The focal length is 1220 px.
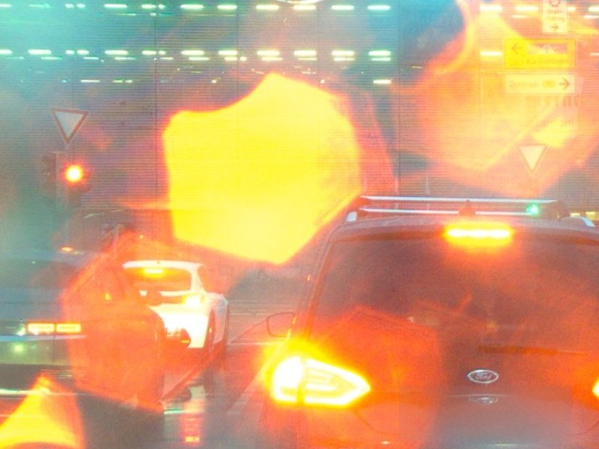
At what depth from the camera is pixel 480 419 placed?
15.0 feet

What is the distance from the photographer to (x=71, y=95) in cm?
2636

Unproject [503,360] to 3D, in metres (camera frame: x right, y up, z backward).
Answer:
(0.79, -0.50, -4.65)

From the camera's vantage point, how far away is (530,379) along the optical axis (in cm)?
460

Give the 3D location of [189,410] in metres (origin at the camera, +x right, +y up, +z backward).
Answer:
(-1.57, -2.58, -17.95)

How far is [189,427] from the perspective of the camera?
17.9 m

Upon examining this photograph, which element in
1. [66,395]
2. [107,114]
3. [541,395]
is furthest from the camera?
[107,114]

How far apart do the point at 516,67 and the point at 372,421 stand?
20.4 m

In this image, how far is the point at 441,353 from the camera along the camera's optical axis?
4.68 metres

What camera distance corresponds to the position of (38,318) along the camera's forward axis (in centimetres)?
1005

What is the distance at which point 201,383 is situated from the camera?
59.1 ft

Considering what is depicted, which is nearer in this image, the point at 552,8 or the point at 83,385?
the point at 83,385

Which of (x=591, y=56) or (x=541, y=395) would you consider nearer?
(x=541, y=395)

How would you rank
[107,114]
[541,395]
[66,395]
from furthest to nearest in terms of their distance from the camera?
[107,114], [66,395], [541,395]

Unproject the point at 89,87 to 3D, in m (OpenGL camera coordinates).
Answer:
(-4.35, 2.73, -26.45)

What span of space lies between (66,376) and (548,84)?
18.8 meters

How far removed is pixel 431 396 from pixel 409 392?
0.09m

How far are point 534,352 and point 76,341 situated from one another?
6167mm

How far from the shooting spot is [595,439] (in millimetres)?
4582

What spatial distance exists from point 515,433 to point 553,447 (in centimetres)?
15

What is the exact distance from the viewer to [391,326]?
4.79 meters

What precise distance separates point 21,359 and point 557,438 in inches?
248
